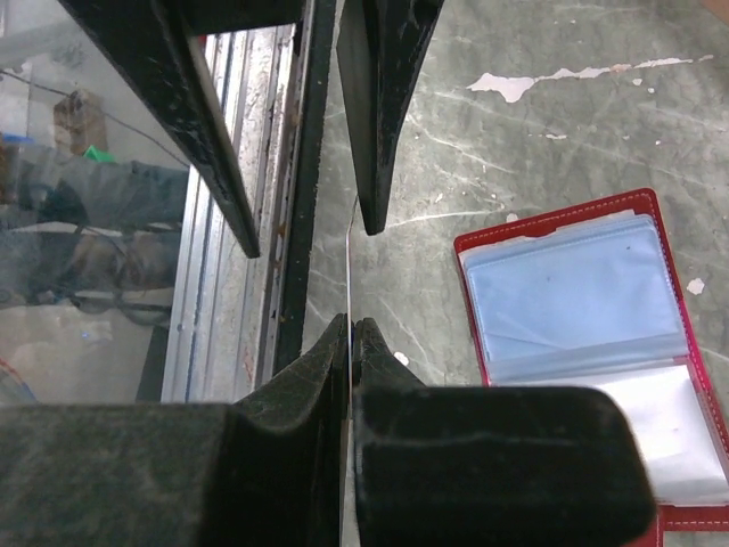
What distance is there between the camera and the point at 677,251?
0.727 feet

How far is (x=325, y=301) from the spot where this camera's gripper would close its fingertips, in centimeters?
15.6

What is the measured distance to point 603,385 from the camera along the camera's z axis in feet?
0.710

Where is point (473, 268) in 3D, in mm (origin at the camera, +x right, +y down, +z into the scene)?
(56, -1, 251)

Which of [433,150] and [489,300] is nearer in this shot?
[489,300]

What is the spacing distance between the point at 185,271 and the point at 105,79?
9.58 inches

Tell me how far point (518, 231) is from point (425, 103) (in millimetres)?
107

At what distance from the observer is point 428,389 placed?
0.035 metres

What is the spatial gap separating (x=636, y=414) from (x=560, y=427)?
0.210 metres

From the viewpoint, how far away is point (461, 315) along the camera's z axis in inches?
10.36

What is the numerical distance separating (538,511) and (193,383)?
353 mm

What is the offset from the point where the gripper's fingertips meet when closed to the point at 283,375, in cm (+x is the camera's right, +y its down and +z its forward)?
(-1.6, 0.5, -5.5)

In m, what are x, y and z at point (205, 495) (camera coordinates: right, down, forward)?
(-0.011, 0.015, 0.030)

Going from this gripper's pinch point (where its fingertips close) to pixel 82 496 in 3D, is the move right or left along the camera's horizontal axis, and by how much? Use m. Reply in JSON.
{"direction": "left", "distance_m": 0.016}

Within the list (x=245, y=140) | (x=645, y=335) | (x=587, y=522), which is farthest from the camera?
(x=245, y=140)

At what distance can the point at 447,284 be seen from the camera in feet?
0.882

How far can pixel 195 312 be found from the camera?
0.346 m

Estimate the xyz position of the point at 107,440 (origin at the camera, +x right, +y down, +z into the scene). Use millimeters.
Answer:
(-19, 12, 32)

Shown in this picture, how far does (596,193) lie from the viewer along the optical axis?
9.43 inches

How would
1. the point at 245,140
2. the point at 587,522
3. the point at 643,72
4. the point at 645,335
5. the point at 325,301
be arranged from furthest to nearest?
the point at 245,140
the point at 325,301
the point at 643,72
the point at 645,335
the point at 587,522

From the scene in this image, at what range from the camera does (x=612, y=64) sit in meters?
0.243

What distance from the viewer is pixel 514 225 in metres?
0.246

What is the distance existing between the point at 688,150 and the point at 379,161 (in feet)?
0.593

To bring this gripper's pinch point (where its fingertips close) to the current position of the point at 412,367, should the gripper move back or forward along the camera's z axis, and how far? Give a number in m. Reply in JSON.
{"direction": "forward", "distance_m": 0.122}

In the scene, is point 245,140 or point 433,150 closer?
point 433,150

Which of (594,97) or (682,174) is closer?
(682,174)
